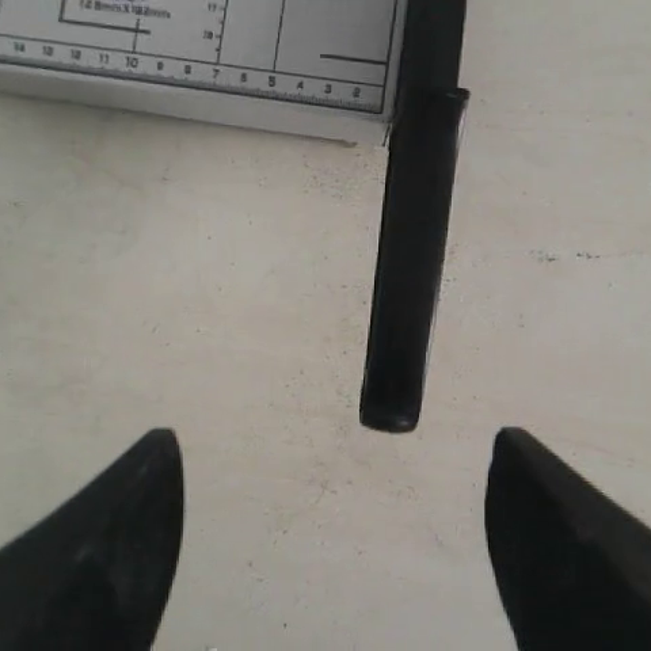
The lateral offset of the grey gridded cutter board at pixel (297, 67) from the gripper fingertips is 0.5 in left.
The along-axis distance from the fingertips to the grey gridded cutter board works out to 5.8 in.
